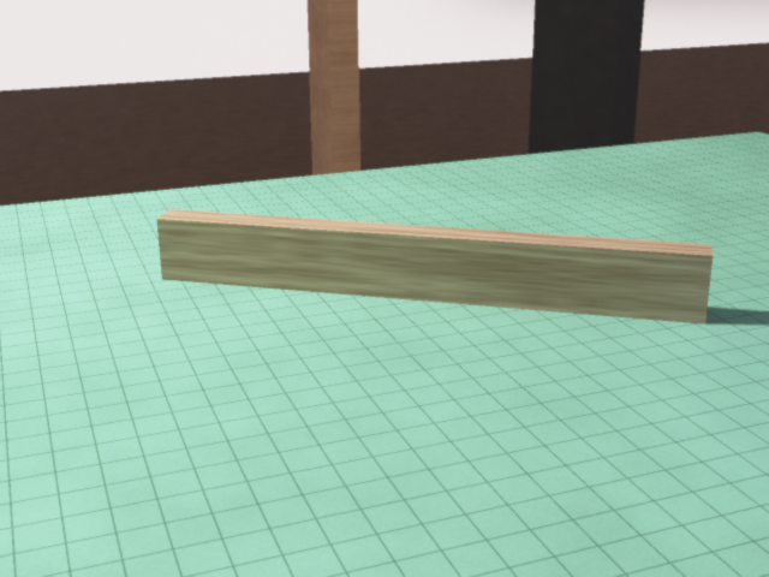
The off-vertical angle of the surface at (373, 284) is 0°.
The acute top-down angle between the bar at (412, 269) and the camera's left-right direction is 14°.
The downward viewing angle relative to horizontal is 20°.
